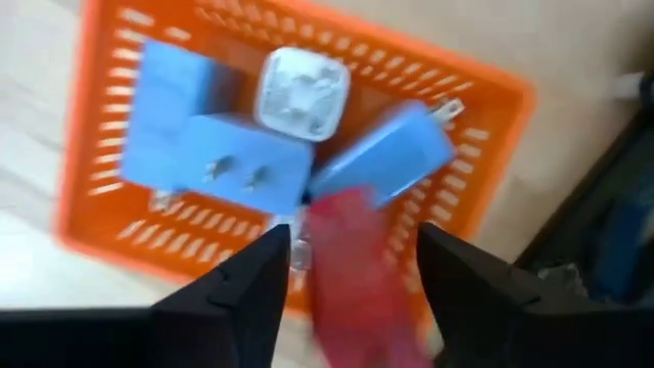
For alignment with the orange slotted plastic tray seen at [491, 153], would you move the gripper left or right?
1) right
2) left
1
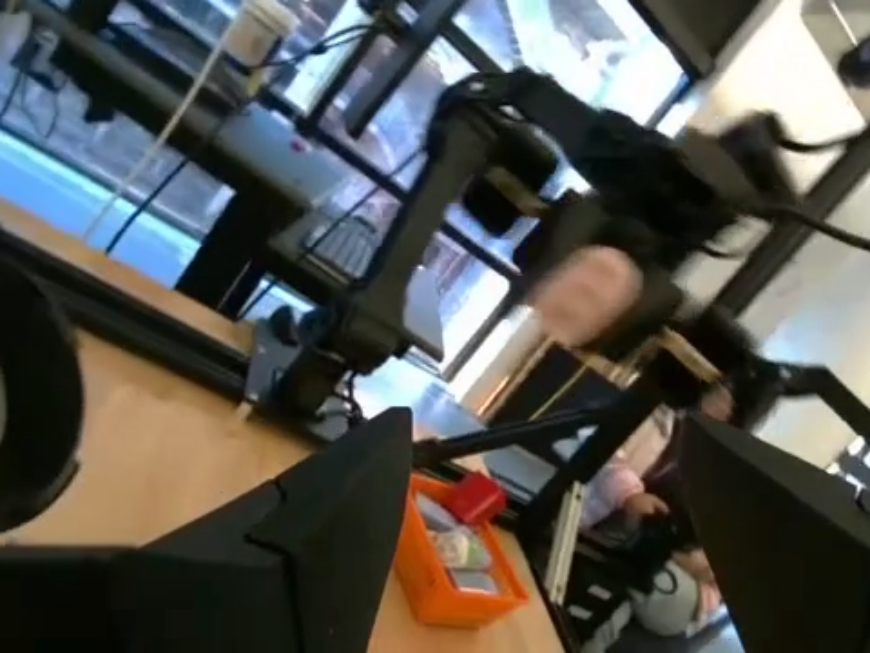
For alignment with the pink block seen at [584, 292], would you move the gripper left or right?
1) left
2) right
2
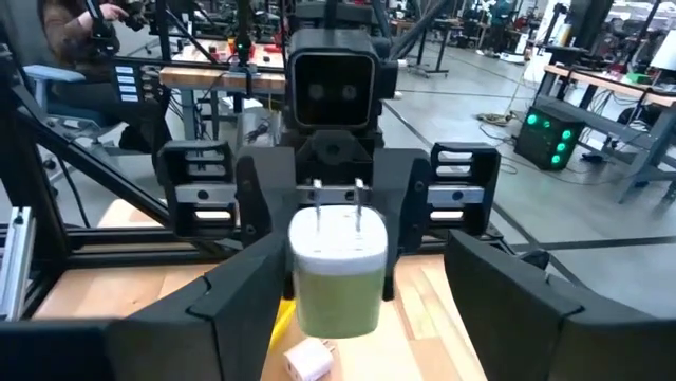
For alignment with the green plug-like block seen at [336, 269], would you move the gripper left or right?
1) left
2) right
1
